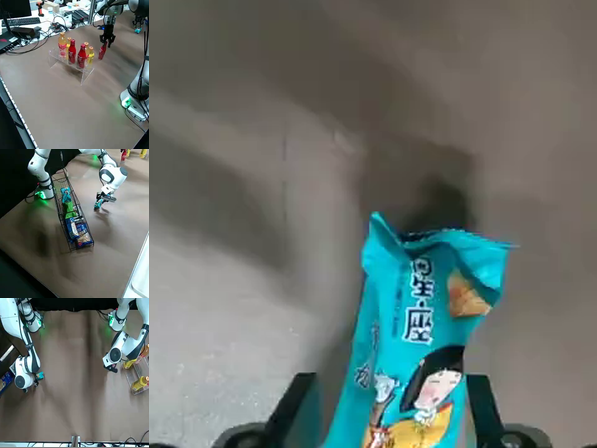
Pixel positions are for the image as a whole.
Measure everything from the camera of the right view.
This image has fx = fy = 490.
> distance from the teal chips packet at 409,360 to point 214,211? Tell me briefly.
Roughly 83 millimeters.
> how far away is the teal chips packet at 409,360 from the camera in this shot
Tell me briefly.
Somewhere near 160 millimeters.
> Measure how far point 173,426 and point 562,71 are from each other. Tell me briefly.
Straight line: 205 millimeters.
> point 162,195 or point 562,71 nearer to camera
Answer in a sentence.
Point 162,195 sits closer.
> Estimate the distance between the camera and point 173,426. Tell me briefly.
Depth: 184 millimeters.
